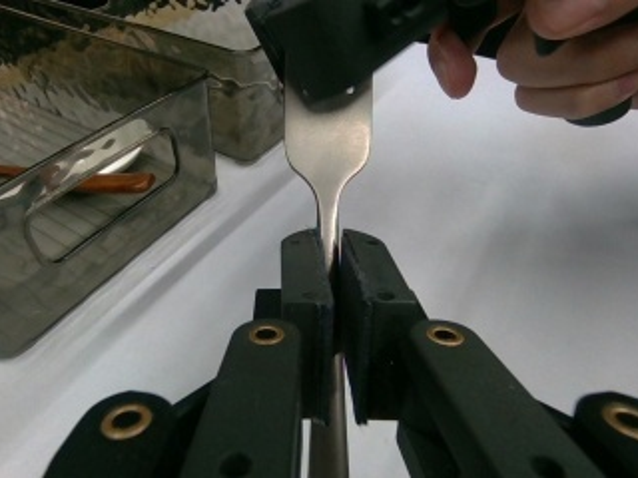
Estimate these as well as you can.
- Quick one: depth of the surface at column 168, row 224? Use mm. Use a full sentence.
- Along the camera's viewing axis, the surface at column 168, row 224 is 239 mm out.
- What is the depth value of the surface at column 160, row 333? Use mm. Use a full sentence.
- The distance from the camera to the surface at column 160, row 333 comes out to 197 mm.
- Please verify whether the lens is less than 370 mm from the surface at column 12, row 321.
- Yes.
- I'd like the distance from the camera to the surface at column 499, row 78. Use mm. Use a full sentence.
- The distance from the camera to the surface at column 499, row 78 is 421 mm.
- So how far away from us is the surface at column 411, row 70 in this picture? Use mm. Use a full sentence.
- From the look of it, the surface at column 411, row 70 is 419 mm from the camera.
- The surface at column 447, row 148 is how far from the camera? Use mm. Use a full sentence.
- Looking through the camera, the surface at column 447, row 148 is about 329 mm away.
- Report the depth value at the surface at column 48, row 236. Use mm. Use a full sentence.
- Seen from the camera, the surface at column 48, row 236 lies at a depth of 231 mm.
